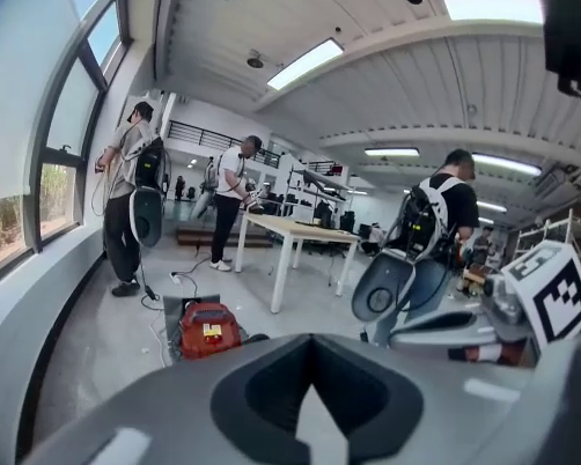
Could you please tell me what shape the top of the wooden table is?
Rectangular
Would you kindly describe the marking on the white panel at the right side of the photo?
A black-and-white, blocky square marker pattern
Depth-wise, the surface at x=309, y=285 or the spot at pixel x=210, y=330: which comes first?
The spot at pixel x=210, y=330
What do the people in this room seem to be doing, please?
They seem to be working with equipment while wearing backpack-style gear in a workshop-like room.
